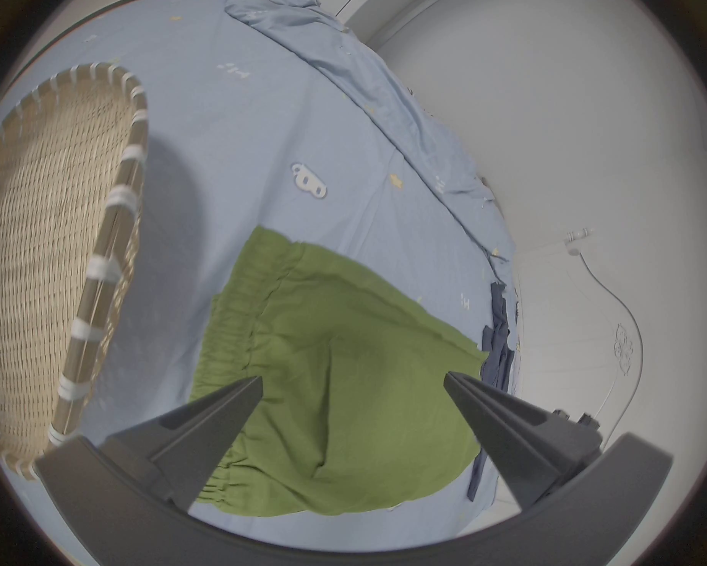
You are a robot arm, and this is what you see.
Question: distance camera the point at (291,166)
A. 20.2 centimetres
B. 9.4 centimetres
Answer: A. 20.2 centimetres

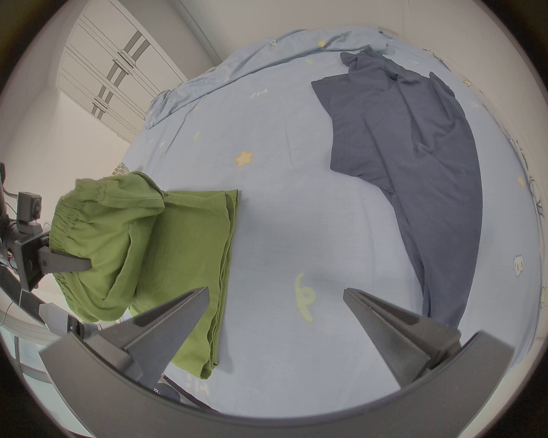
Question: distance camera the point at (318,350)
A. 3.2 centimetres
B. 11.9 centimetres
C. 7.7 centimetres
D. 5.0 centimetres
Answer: B. 11.9 centimetres

